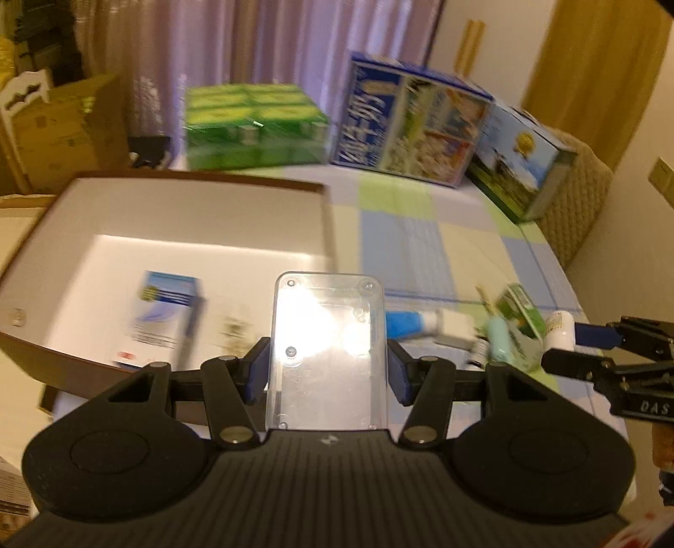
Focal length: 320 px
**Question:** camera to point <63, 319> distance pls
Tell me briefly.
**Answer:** Around 11.2 in.

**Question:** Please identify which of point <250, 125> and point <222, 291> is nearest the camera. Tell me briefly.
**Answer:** Looks like point <222, 291>.

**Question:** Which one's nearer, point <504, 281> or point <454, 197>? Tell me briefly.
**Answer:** Point <504, 281> is the nearer one.

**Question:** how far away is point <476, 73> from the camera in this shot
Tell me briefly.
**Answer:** Point <476, 73> sits about 31.8 in away.

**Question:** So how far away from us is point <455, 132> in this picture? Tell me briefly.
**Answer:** I'd estimate 21.2 in.

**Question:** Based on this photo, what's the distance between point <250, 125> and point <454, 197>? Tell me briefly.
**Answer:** approx 17.0 in

